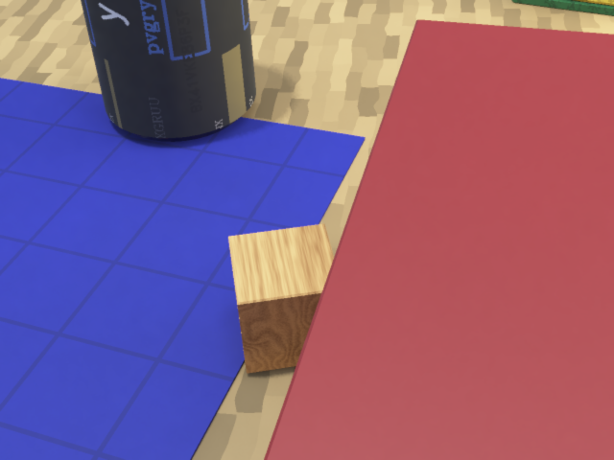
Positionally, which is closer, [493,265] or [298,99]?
[493,265]

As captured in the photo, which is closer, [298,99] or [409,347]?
[409,347]

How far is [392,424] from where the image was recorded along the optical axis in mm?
149

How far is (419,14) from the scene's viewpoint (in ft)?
1.619

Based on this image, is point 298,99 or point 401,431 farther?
point 298,99

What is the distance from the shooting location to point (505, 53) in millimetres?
253

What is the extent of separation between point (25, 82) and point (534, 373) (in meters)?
0.364

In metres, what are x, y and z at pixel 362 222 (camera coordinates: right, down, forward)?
(0.013, -0.002, 0.193)

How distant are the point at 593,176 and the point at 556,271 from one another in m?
0.037

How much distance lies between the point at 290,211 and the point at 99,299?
0.287 feet

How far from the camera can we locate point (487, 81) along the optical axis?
0.240 metres

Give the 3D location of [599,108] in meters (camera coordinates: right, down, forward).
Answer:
(0.080, -0.033, 0.227)

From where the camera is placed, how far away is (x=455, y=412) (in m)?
0.151

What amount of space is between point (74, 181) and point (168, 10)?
0.290 feet

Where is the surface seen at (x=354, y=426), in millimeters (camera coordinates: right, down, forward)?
(9, 35, 149)

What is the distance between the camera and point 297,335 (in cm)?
27.6

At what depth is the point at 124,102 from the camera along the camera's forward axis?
383mm

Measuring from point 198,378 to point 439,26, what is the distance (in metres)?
0.142

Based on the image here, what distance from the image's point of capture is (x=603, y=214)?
0.192 meters

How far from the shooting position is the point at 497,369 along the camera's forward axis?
15.8 centimetres

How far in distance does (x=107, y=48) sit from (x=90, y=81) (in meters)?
0.084

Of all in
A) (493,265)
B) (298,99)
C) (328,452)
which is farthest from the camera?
(298,99)

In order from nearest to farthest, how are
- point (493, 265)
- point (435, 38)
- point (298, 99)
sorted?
point (493, 265), point (435, 38), point (298, 99)
